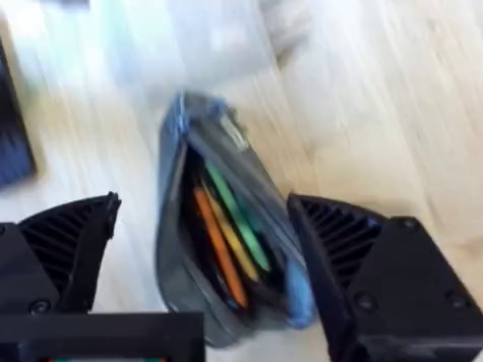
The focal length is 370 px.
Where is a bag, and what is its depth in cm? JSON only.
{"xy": [202, 141], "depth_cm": 30.0}
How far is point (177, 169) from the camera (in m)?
0.311
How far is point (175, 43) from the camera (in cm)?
40.3
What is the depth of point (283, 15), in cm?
38.4
